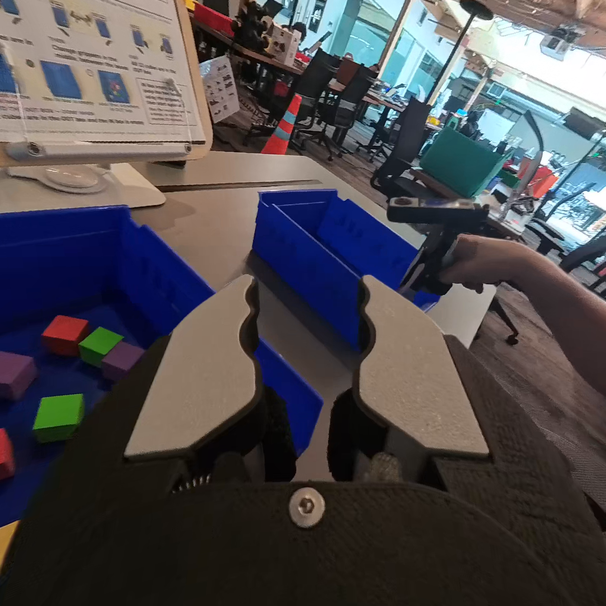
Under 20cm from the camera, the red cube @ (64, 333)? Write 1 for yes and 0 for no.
0
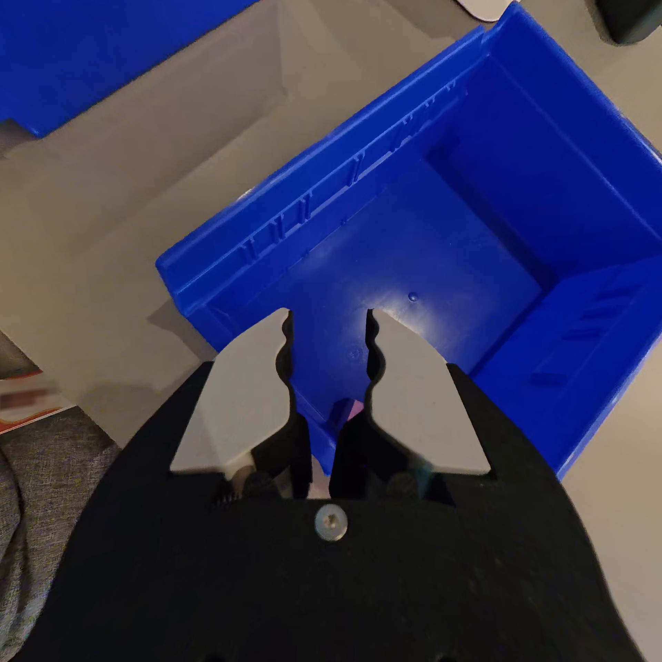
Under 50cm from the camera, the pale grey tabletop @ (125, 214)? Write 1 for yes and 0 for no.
1
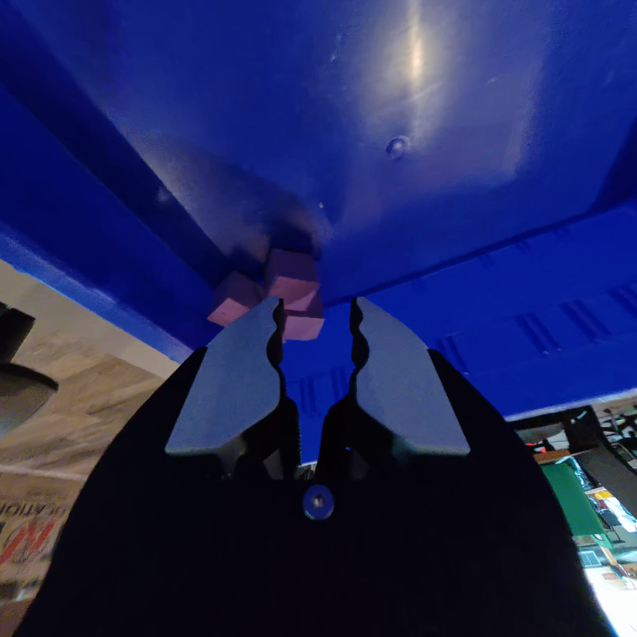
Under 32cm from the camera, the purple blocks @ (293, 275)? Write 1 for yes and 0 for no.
1
